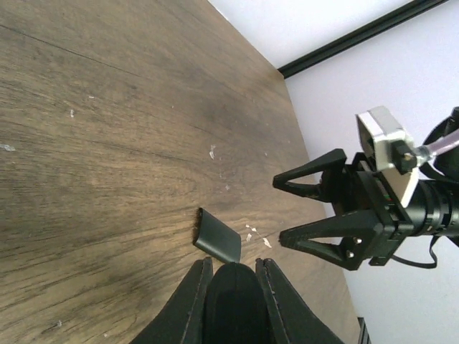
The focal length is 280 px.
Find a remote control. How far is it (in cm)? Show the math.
Location: (233, 304)
Opposite edges: (204, 303), (265, 303)
Size in the image = 265 - 204 = 61 px
Real size ~ 1.4 cm
Distance from the camera = focal length * real size / size in the image = 280 * 1.4 / 61 = 6.4 cm
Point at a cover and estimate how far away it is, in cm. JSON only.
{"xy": [216, 236], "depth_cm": 27.2}
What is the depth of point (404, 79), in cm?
71.5
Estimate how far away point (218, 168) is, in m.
0.333
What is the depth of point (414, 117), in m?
0.701
